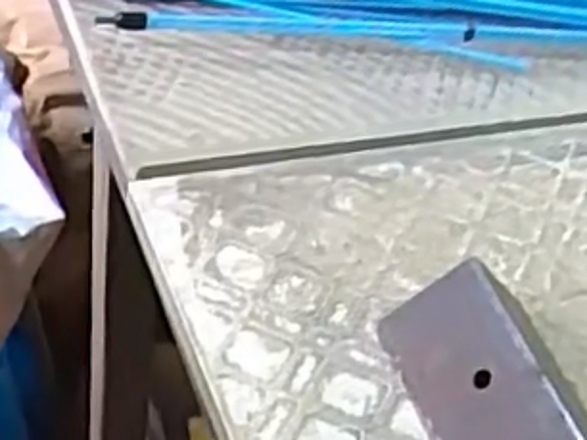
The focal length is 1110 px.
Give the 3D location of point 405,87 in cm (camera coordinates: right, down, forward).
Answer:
(4.4, -5.1, 43.6)

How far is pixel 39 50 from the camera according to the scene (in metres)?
1.427

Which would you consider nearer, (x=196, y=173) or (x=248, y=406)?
(x=248, y=406)

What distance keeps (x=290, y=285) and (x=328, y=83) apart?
0.109 meters

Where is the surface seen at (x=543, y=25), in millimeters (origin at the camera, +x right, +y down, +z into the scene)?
(104, -80, 466)

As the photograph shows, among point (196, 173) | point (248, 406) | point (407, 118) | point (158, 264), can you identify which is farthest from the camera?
point (407, 118)

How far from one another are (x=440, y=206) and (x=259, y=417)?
0.387ft

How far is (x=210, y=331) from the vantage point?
33.4 centimetres

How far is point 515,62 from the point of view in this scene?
1.501 ft

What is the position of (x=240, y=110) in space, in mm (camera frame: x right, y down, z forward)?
(-19, -40, 411)

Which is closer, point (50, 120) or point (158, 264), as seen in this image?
point (158, 264)

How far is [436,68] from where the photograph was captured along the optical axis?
446 mm

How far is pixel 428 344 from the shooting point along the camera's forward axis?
0.329 m

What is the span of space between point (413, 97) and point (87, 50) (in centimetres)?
12.7

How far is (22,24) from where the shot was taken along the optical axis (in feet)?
4.711

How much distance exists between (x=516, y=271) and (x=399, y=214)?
4.5cm

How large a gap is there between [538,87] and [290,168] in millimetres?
119

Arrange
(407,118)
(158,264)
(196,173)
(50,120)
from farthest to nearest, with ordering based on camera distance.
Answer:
(50,120), (407,118), (196,173), (158,264)

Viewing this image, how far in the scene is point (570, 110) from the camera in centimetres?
44.4

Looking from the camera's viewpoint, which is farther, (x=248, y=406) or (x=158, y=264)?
(x=158, y=264)

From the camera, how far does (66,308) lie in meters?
1.228

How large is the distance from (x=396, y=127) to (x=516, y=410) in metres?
0.147

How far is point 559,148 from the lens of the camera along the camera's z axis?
1.398ft
